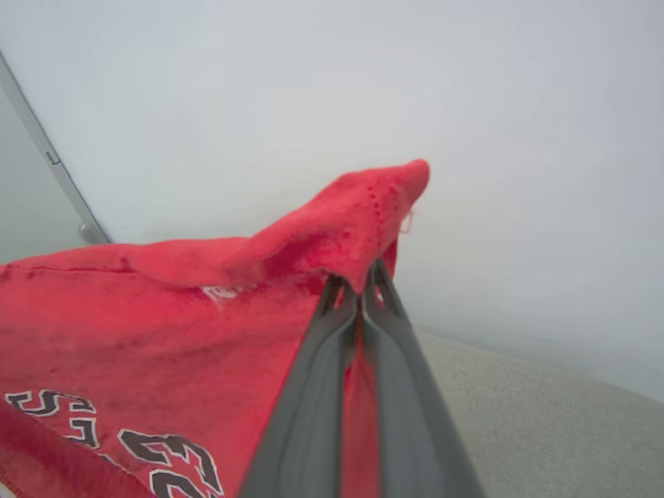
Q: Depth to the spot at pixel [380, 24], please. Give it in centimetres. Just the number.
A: 42.2
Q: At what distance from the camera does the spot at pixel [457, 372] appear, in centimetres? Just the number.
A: 44.3
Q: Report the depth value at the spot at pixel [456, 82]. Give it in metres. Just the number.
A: 0.422
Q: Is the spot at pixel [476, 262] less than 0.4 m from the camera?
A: no
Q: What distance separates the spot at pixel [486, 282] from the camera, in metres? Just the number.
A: 0.576
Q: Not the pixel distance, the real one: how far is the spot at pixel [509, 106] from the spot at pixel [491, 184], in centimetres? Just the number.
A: 10.9
